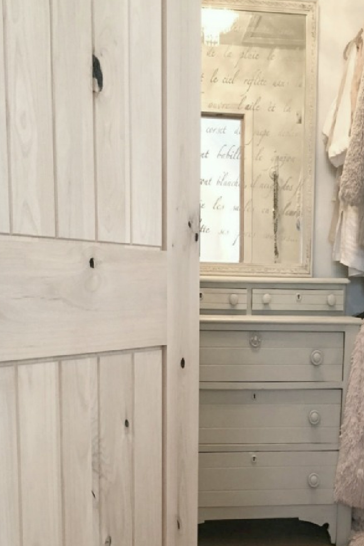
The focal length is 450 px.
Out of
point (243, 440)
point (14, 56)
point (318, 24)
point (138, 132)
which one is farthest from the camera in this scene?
point (318, 24)

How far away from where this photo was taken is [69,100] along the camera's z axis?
2.17 ft

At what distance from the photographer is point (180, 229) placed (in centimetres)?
82

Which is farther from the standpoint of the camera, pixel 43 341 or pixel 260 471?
pixel 260 471

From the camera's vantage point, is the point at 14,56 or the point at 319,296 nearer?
the point at 14,56

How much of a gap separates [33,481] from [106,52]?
65cm

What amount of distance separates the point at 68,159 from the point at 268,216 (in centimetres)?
148

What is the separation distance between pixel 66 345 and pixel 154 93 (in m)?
0.45

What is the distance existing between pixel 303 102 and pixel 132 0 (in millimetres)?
1465

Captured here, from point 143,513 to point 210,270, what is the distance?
1317 mm

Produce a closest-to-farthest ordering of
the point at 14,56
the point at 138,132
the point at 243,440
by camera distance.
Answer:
the point at 14,56 → the point at 138,132 → the point at 243,440

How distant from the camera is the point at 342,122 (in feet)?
6.31

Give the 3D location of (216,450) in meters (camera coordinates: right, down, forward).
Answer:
(0.13, 0.67, 1.67)

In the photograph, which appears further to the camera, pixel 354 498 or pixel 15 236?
pixel 354 498

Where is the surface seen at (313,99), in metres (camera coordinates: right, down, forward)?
(0.57, -0.75, 2.05)

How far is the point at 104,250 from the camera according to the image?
0.70 m

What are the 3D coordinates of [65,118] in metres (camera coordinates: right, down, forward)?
(-0.17, -0.22, 0.66)

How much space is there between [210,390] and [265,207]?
33.6 inches

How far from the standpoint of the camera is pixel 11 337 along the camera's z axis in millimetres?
582

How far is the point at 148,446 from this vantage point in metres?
0.78

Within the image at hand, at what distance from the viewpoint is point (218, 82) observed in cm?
201

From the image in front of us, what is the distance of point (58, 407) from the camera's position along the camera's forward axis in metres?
0.64

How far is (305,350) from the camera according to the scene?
1.71 meters
